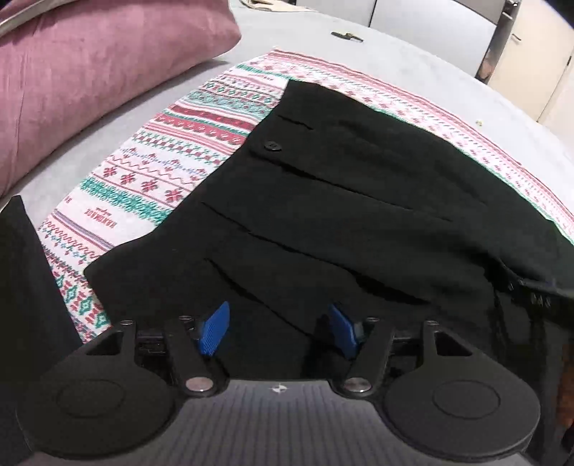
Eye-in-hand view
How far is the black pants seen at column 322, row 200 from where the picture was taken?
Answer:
19.4 centimetres
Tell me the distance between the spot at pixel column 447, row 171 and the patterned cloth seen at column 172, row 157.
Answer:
27.0 centimetres
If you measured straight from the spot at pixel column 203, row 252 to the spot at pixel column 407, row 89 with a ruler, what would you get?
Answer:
45.3 centimetres
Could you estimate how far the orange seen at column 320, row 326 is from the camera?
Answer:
Not visible
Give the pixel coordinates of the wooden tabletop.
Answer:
Not in this picture
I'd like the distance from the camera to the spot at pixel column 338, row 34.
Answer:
58.4 centimetres
